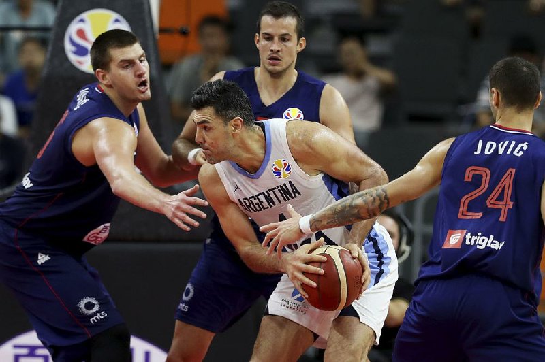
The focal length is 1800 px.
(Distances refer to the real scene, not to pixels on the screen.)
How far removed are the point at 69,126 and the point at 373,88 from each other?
392 inches

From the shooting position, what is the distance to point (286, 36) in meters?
11.7

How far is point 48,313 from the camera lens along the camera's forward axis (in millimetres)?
10383

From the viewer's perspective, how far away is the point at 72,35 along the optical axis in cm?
1284

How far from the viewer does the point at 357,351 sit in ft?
32.0

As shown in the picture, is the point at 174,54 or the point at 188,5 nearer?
the point at 188,5

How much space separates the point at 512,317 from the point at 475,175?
2.36 feet

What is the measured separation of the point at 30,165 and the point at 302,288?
13.0ft

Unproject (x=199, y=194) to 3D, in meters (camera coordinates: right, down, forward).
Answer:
(-0.52, 0.09, 12.83)

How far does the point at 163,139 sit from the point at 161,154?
1056mm

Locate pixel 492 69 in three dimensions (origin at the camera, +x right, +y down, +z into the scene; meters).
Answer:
(1.14, -0.57, 9.26)

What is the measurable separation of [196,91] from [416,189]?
5.10ft

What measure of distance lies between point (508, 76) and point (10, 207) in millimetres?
3355

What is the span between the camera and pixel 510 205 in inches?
343

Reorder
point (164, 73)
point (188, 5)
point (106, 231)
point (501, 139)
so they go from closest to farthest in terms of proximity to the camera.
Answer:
point (501, 139) → point (106, 231) → point (188, 5) → point (164, 73)

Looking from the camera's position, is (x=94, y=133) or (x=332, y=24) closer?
(x=94, y=133)

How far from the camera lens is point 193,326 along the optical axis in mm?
11367

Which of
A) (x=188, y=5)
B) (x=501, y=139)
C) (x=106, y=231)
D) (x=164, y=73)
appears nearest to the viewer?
(x=501, y=139)

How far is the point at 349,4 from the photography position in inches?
1022

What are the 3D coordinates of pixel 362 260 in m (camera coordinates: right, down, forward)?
(0.47, 0.41, 9.33)

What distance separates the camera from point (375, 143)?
16703 millimetres

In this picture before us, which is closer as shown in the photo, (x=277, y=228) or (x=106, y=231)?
(x=277, y=228)

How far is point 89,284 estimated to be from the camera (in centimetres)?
1045
